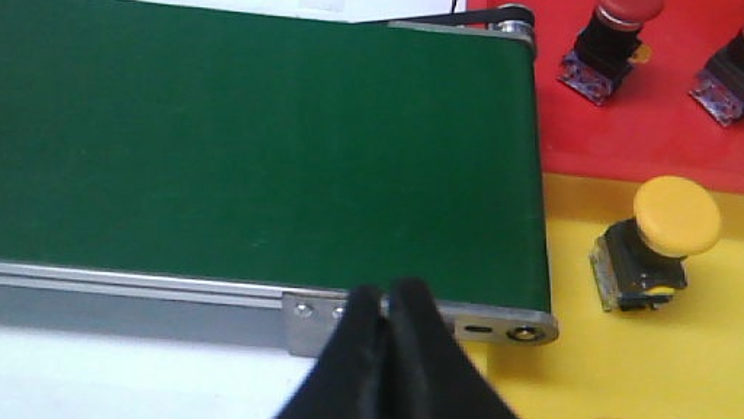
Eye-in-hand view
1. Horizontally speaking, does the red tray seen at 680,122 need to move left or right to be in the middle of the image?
left
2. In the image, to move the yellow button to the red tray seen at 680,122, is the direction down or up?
up
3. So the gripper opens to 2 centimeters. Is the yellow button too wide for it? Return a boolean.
true
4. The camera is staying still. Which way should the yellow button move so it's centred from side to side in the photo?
left
